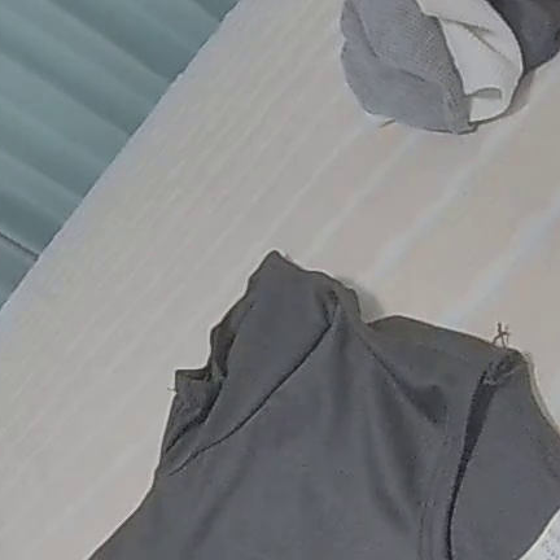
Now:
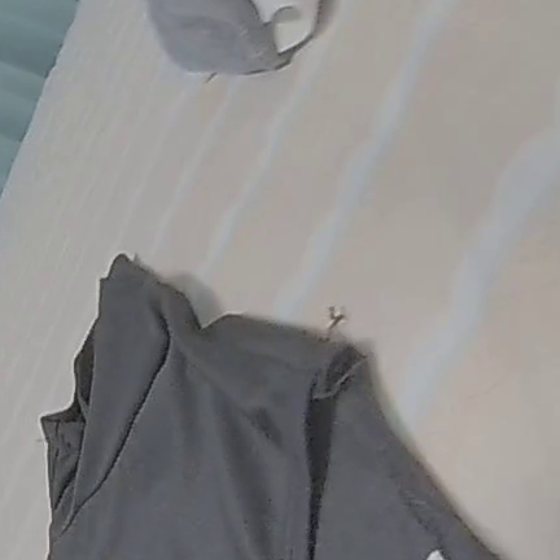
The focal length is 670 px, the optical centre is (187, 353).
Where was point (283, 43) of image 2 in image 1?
[475, 115]
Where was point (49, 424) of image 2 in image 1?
[182, 377]
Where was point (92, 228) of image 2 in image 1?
[230, 225]
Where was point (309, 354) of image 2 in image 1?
[477, 353]
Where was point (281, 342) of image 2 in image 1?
[450, 342]
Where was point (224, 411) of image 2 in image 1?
[383, 386]
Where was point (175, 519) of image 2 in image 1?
[312, 470]
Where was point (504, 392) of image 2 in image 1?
out of view
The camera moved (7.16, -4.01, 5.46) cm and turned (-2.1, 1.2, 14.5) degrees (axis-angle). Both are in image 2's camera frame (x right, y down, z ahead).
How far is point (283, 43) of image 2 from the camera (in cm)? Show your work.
In image 1: (475, 115)
Lens distortion: too large to triangulate
Estimated depth ≈ 29.9 cm
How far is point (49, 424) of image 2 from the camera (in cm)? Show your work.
In image 1: (182, 377)
Lens distortion: small
Corrected for the turn = (182, 377) rotated by (2.1, -1.2, -14.5) degrees = (171, 355)
Parallax in x = 171 − 49 = 122 px
Pixels from centre = 171 − 187 = -16 px
Depth = (focal length × move right − pixels from centre × move ahead) ÷ parallax = (670 × 7.16 − (-16) × 5.46) ÷ 122 = (4797.2 − (-87.36)) ÷ 122 = 4884.56 ÷ 122 = 40.0 cm
